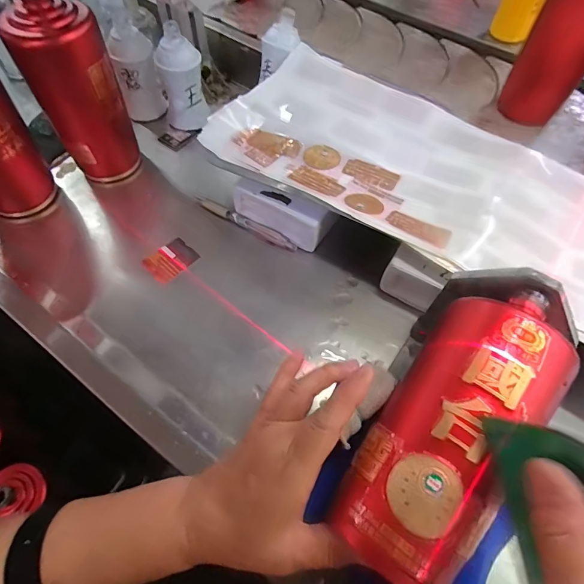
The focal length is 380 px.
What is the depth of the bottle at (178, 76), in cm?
49.5
